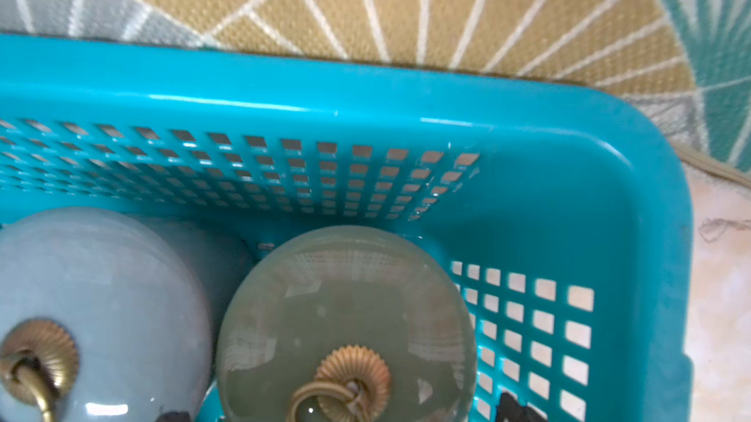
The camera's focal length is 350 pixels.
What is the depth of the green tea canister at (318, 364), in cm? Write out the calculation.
True size ≈ 7.8 cm
Opposite edges: (216, 364), (476, 364)
Size in pixels = 476 - 216 = 260 px
Depth = focal length × true size / size in pixels = 350 × 7.8 / 260 = 10.5 cm
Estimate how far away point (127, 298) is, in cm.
10.3
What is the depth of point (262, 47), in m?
0.091
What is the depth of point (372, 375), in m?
0.097
